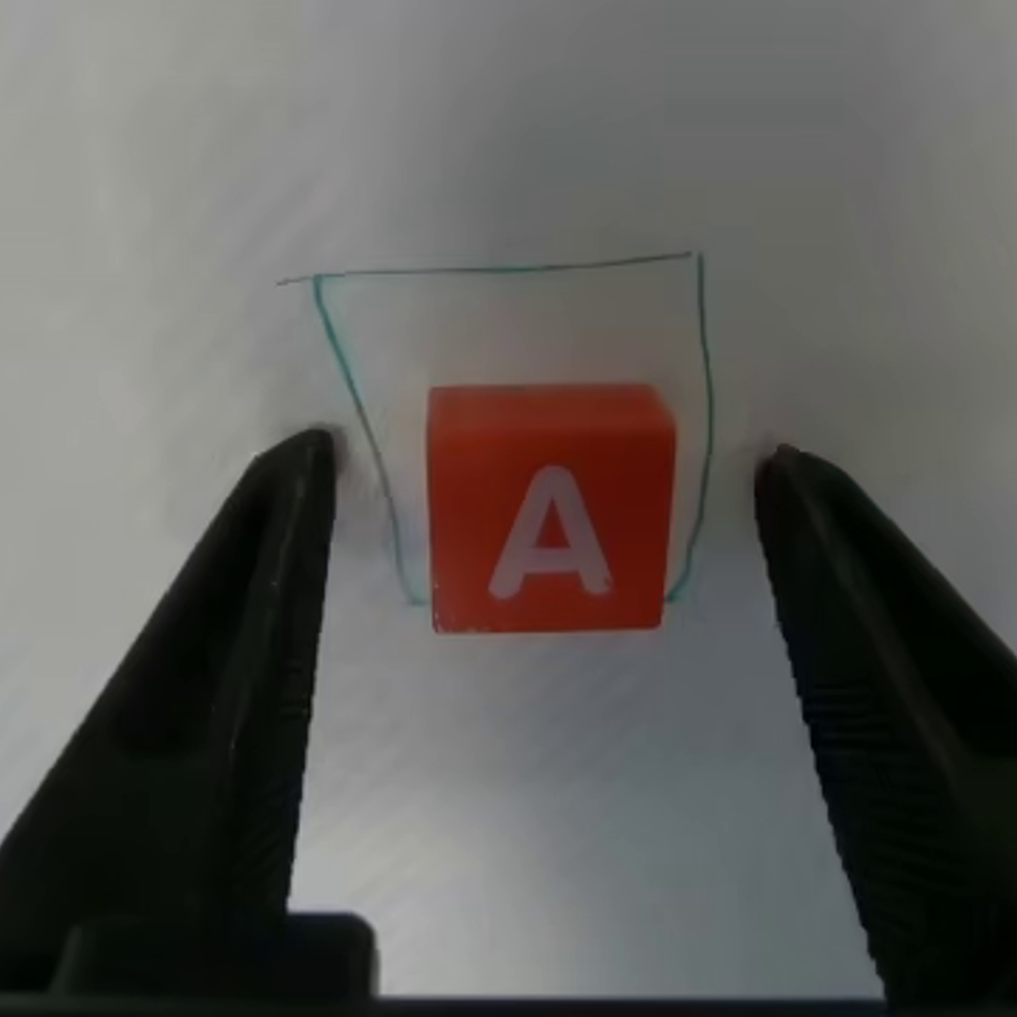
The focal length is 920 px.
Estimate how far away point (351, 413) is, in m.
0.120
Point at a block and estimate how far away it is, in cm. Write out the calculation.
Pixel: (549, 509)
Endpoints: (550, 385), (550, 631)
Size in pixels = 631 − 385 = 246 px
Real size ≈ 3.1 cm
Depth = focal length × real size ÷ size in pixels = 920 × 3.1 ÷ 246 = 11.6 cm
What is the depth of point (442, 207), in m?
0.109
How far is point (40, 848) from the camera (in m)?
0.071
